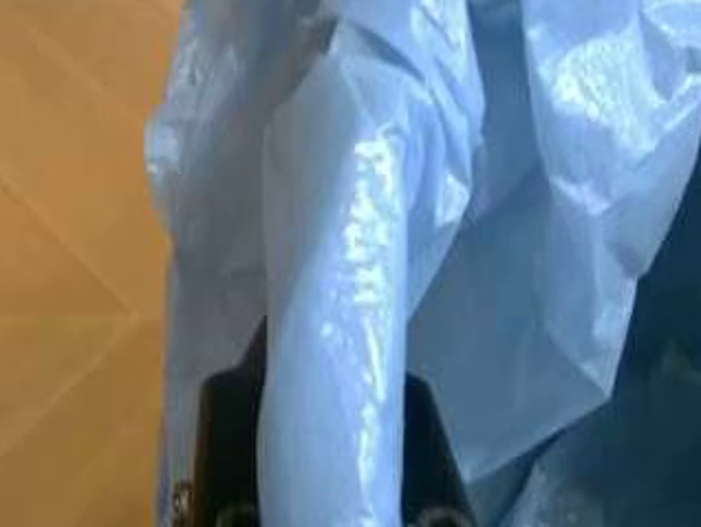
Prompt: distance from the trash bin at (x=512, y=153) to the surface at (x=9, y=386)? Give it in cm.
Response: 50.6 centimeters

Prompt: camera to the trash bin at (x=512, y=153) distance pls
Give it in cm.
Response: 13.0 centimeters

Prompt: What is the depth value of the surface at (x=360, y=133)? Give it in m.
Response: 0.093 meters

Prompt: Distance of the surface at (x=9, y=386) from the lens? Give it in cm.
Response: 52.9 centimeters

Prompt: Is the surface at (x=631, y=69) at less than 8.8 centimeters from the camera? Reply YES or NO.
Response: NO

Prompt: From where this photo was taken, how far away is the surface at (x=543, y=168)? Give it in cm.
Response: 13.0 centimeters

